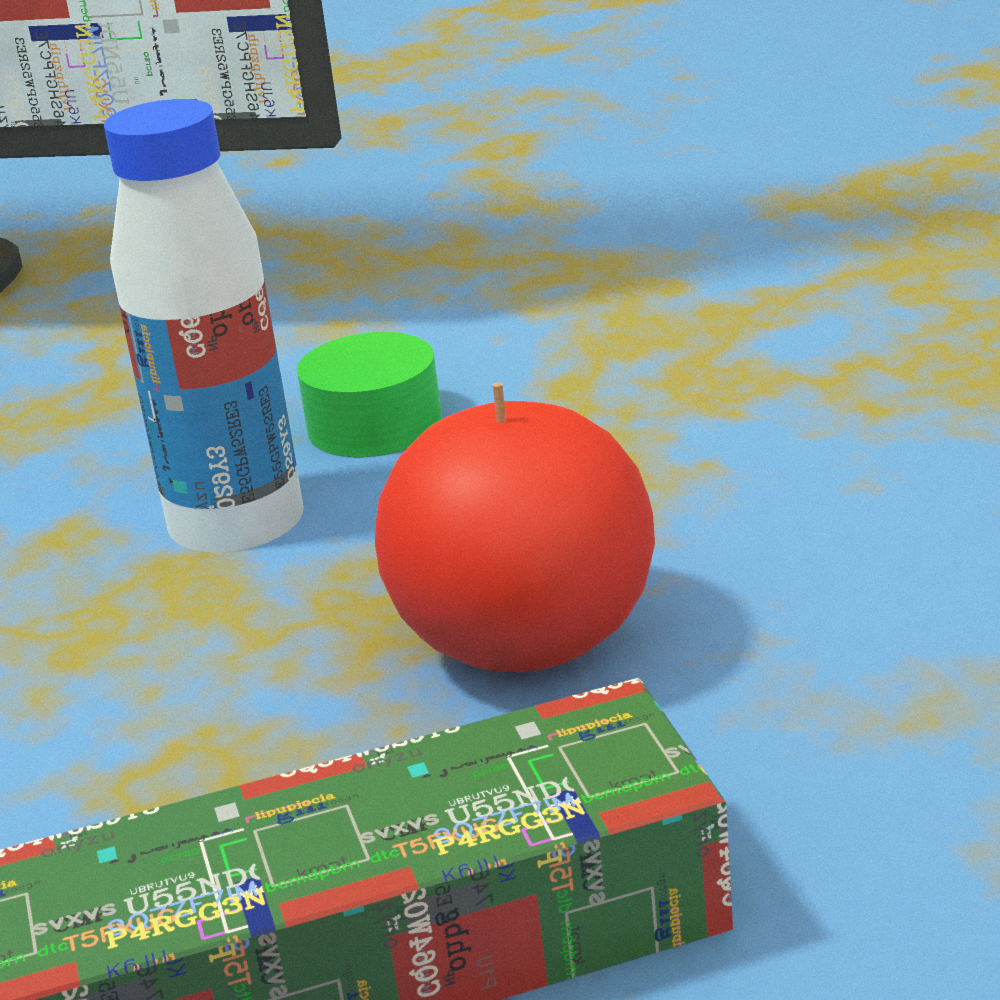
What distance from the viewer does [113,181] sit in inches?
34.91

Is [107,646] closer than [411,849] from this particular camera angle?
No

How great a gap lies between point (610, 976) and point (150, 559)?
0.754ft

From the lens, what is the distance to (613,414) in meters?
0.634

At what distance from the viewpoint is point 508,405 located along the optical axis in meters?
0.500

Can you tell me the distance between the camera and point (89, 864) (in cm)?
40.2

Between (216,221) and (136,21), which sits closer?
(216,221)

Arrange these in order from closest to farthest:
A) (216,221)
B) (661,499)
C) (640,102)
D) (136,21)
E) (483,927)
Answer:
(483,927), (216,221), (661,499), (136,21), (640,102)

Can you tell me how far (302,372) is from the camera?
0.631 metres

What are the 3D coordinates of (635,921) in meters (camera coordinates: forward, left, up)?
(0.407, -0.028, -0.088)

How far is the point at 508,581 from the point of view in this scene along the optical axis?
1.550 feet

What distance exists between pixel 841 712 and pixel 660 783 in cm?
9.1

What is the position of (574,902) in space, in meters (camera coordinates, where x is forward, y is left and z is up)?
(0.400, -0.015, -0.082)

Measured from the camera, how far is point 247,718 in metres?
0.505

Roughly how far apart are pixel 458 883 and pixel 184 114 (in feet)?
0.813

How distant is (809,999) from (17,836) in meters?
0.195

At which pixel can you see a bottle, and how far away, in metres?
(199,332), 0.547 metres

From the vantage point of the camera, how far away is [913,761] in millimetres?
462
